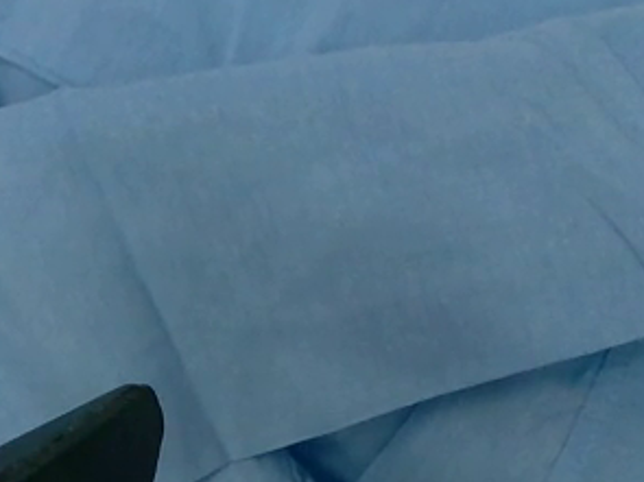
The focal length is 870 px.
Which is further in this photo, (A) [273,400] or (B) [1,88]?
(B) [1,88]

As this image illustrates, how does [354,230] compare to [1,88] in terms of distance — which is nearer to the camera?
[354,230]

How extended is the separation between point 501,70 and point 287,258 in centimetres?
7.4

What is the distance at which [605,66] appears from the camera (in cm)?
22.6

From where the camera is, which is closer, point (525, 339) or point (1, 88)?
point (525, 339)

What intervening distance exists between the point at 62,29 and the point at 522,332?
0.530 feet

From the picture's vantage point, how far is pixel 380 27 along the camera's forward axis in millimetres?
250

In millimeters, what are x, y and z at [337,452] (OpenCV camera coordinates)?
(4, 57, 232)

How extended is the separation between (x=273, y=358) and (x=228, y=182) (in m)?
0.045

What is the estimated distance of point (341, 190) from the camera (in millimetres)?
220

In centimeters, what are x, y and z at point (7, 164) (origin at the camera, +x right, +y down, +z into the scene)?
(-7.5, -1.8, 22.2)

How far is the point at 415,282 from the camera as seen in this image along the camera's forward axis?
0.713 ft

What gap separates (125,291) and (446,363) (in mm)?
81

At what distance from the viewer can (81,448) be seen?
12.0 cm

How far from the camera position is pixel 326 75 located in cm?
22.4

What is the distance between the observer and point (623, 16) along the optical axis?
0.229 m

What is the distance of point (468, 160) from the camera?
220mm

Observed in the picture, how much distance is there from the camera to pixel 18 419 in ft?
0.762

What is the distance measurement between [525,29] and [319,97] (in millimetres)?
59

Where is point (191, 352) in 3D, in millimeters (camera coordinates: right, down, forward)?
(-32, 28, 219)

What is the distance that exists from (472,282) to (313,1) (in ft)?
0.320
